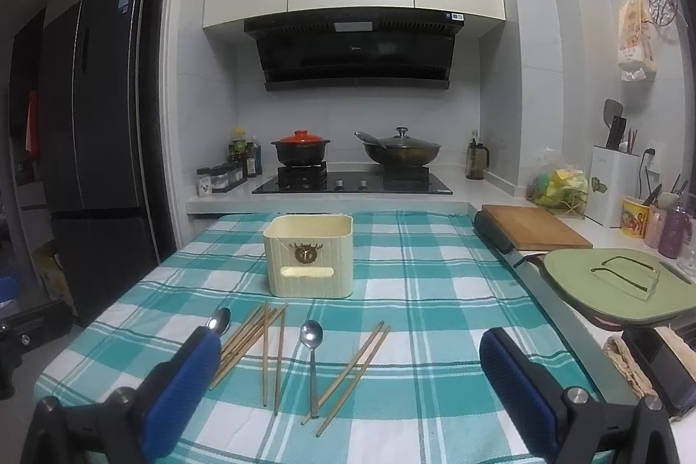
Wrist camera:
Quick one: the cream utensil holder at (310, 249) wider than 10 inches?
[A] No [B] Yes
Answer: A
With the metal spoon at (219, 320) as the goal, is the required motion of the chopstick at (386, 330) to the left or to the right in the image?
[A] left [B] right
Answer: A
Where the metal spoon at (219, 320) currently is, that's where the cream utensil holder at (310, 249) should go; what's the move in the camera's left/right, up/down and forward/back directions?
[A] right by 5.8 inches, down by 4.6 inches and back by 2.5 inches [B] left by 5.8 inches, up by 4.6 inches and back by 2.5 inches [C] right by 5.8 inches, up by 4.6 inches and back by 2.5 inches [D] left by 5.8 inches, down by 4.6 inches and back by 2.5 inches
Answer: D
